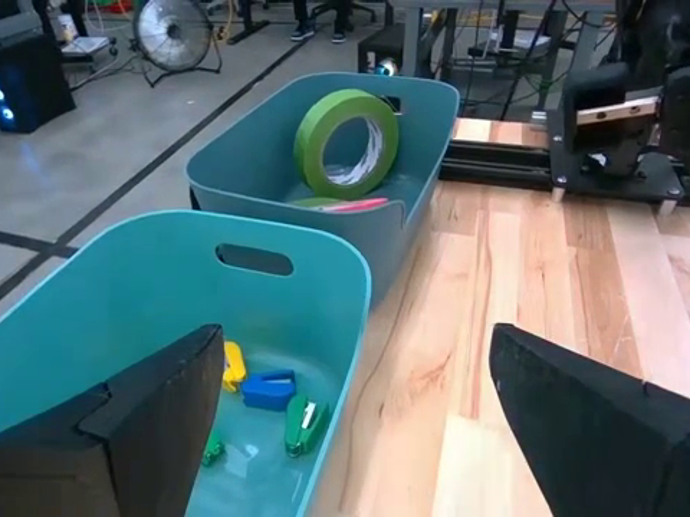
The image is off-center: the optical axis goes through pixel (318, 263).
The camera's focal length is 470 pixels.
(1) What are the components, in metres, of the vector that starts at the fingertips and ends at the green tape roll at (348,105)? Use camera axes x right, y down, z forward.
Solution: (0.021, -0.178, 0.360)
